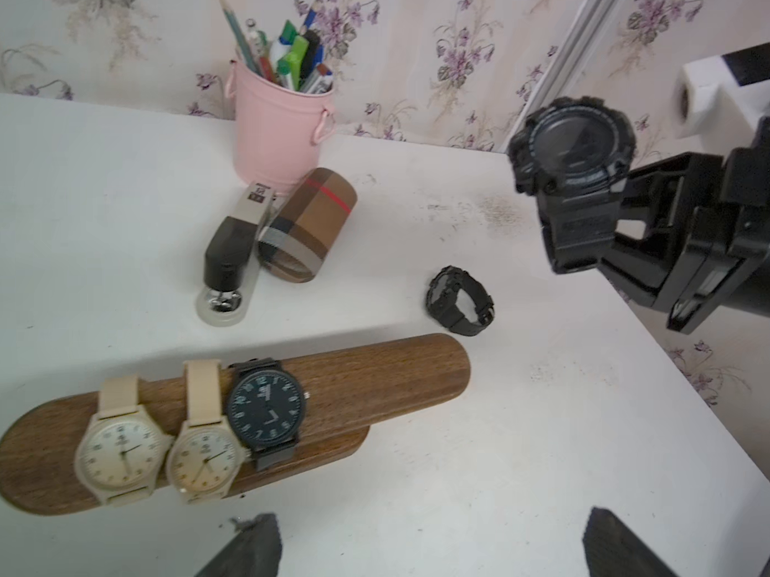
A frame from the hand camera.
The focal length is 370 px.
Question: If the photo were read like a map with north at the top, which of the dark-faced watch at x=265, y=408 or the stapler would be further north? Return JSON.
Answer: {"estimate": "the stapler"}

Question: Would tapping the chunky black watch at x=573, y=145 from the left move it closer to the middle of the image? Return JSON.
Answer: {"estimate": "no"}

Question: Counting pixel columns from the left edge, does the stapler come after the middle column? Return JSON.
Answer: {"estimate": "no"}

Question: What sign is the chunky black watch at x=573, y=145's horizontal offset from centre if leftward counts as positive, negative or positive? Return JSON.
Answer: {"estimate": "negative"}

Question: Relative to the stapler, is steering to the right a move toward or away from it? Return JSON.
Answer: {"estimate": "away from"}

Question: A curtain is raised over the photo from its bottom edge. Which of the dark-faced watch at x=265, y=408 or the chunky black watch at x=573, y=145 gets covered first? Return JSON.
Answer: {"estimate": "the dark-faced watch"}

